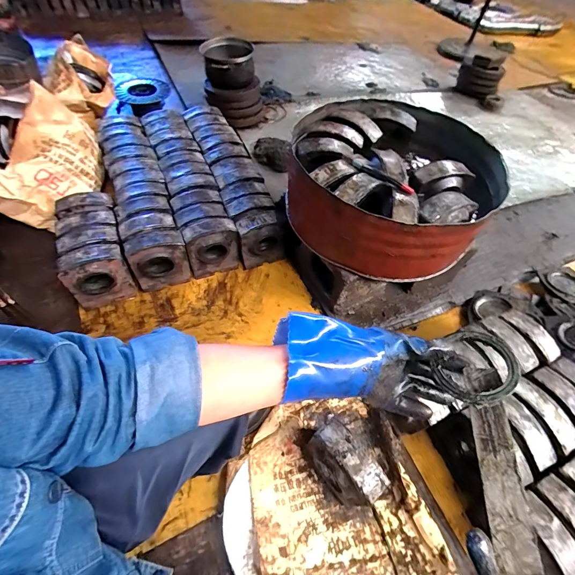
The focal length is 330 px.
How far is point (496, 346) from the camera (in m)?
0.36
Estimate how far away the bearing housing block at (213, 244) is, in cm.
101.4
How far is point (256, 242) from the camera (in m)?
0.99
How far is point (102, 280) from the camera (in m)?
0.88
